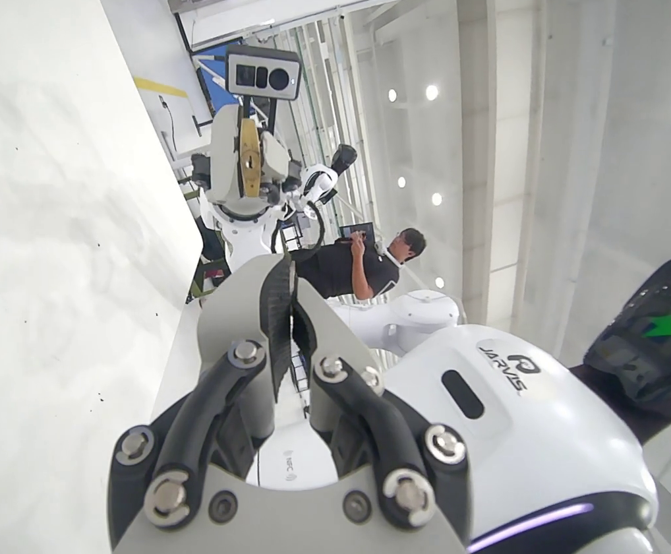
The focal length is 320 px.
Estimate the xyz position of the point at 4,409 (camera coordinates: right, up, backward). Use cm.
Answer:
(-20.7, -8.3, -16.3)

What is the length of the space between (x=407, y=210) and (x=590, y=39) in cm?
332.5

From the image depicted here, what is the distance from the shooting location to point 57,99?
309 millimetres

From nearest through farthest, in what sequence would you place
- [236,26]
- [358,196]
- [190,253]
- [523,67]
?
[190,253]
[523,67]
[236,26]
[358,196]

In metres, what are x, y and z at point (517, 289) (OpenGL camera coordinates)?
(2.427, -0.164, -4.403)

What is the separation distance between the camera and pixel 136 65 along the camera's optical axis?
2493mm

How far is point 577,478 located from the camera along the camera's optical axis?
297 millimetres

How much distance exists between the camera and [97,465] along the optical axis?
0.738 feet

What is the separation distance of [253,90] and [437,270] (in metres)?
5.546

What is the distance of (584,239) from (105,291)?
4147mm

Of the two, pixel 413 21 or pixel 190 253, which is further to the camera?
pixel 413 21

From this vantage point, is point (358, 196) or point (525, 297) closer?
point (525, 297)

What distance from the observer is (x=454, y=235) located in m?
4.894

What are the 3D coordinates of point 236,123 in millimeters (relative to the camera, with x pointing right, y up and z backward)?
(-62, 96, -192)

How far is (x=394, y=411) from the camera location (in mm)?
80

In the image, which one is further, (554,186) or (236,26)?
(236,26)

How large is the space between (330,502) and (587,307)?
439.5 cm

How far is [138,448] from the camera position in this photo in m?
0.067

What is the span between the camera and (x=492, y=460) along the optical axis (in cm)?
31.5

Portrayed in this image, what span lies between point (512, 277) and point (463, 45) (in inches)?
113.15

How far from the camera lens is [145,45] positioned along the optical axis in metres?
2.883

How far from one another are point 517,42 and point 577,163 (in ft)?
4.292

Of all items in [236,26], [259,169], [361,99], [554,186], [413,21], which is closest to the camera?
[259,169]
